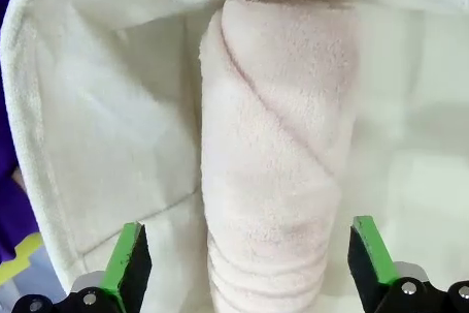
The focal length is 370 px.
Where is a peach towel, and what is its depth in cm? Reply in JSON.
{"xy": [274, 153], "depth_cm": 15.7}
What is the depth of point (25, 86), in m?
0.135
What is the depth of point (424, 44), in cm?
18.2
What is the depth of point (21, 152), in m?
0.140
